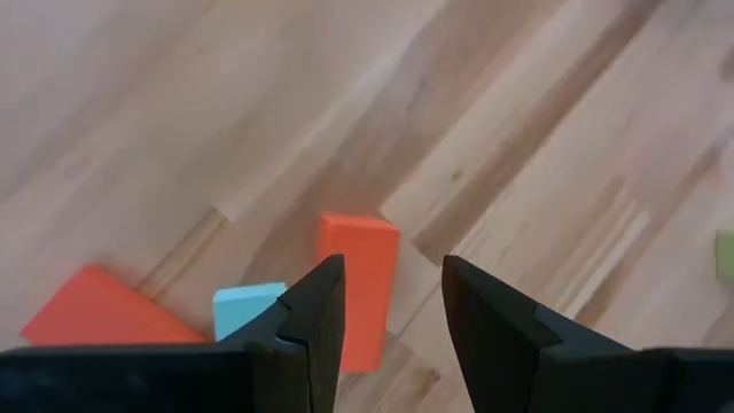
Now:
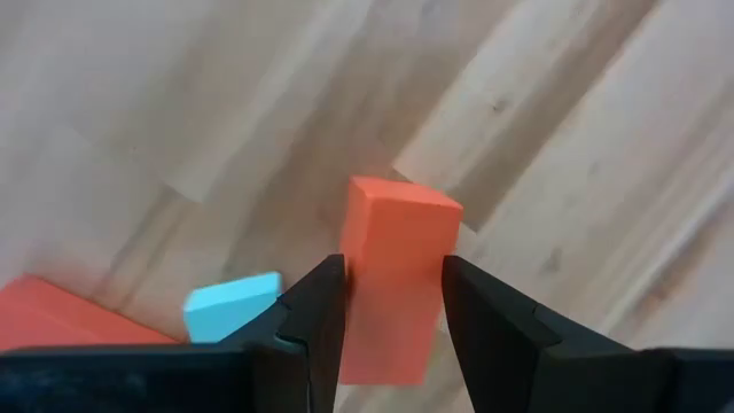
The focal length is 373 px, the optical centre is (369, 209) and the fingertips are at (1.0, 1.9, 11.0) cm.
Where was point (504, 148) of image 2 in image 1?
[459, 205]
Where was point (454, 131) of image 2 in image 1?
[425, 189]
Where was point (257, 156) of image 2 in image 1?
[282, 192]
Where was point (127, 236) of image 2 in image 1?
[174, 243]
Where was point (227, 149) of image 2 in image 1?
[261, 185]
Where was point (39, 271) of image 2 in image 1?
[104, 263]
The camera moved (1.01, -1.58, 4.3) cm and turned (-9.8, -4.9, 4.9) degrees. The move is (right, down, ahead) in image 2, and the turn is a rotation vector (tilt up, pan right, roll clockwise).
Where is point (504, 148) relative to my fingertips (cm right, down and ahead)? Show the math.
In image 1: (459, 205)
Lens distortion: small
Without the rotation = (459, 205) rotated by (9.8, 4.9, -4.9) degrees = (492, 130)
Shift in y = 130 − 148 = -18 px
Pixels from centre = 130 − 209 = -79 px
Depth = (focal length × move down − pixels from centre × move ahead) / shift = (373 × (-1.58) − (-79) × 4.3) / (-18) = (-589.34 − (-339.7)) / (-18) = -249.64 / (-18) = 13.9 cm
Right of the camera = (x − centre x) × depth / focal length = (504 − 369) × 13.9 / 373 = 5.0 cm
Down from the camera = (y − centre y) × depth / focal length = (148 − 209) × 13.9 / 373 = -2.3 cm
Offset = (right, down, depth) − fingertips = (5.0, -2.3, 13.9) − (1.0, 1.9, 11.0) = (4.0, -4.2, 2.9) cm
Between the fingers? no
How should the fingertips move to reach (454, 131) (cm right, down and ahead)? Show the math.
In image 1: (425, 189)
Lens distortion: small
Without the rotation = (425, 189) rotated by (9.8, 4.9, -4.9) degrees = (455, 117)
Shift in y = 117 − 131 = -14 px
Pixels from centre = 117 − 209 = -92 px
Depth = (focal length × move down − pixels from centre × move ahead) / shift = (373 × (-1.58) − (-92) × 4.3) / (-14) = (-589.34 − (-395.6)) / (-14) = -193.74 / (-14) = 13.8 cm
Right of the camera = (x − centre x) × depth / focal length = (454 − 369) × 13.8 / 373 = 3.1 cm
Down from the camera = (y − centre y) × depth / focal length = (131 − 209) × 13.8 / 373 = -2.9 cm
Offset = (right, down, depth) − fingertips = (3.1, -2.9, 13.8) − (1.0, 1.9, 11.0) = (2.1, -4.8, 2.8) cm
Between the fingers? no
